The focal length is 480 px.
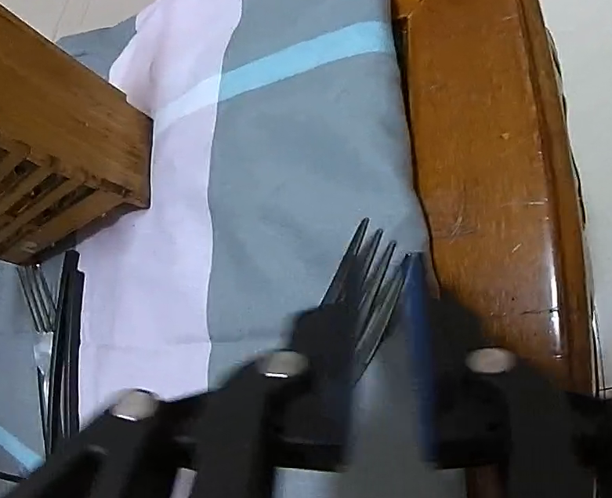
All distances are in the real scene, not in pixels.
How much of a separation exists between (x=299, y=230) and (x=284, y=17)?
0.333ft

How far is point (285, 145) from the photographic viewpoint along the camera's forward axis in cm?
18.2

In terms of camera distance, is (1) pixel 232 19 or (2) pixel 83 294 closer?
(1) pixel 232 19

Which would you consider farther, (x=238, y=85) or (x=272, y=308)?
(x=238, y=85)

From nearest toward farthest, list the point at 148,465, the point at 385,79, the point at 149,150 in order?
the point at 148,465
the point at 385,79
the point at 149,150

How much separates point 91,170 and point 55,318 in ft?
0.346

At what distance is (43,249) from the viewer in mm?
273

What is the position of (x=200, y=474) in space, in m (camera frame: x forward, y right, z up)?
(0.063, -0.016, -0.032)

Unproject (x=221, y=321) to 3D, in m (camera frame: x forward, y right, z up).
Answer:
(0.187, -0.033, -0.029)

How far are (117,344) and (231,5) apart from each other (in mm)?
188

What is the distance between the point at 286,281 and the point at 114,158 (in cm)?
12.0

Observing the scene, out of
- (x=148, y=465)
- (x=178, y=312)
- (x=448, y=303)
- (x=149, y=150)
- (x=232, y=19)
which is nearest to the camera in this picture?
(x=148, y=465)

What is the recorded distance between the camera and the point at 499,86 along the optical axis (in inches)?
6.01

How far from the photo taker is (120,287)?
237mm

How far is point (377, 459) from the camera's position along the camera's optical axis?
13.6cm

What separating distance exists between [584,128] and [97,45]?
1.845ft

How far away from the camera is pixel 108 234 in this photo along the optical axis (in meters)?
0.255

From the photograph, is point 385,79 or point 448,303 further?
point 385,79

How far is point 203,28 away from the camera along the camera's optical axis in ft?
0.810

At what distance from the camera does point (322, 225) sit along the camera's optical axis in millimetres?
165

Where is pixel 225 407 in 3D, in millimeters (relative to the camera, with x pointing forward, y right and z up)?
(76, -14, -26)

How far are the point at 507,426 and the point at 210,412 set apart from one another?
4.6cm

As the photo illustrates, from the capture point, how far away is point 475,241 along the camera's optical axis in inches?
5.75
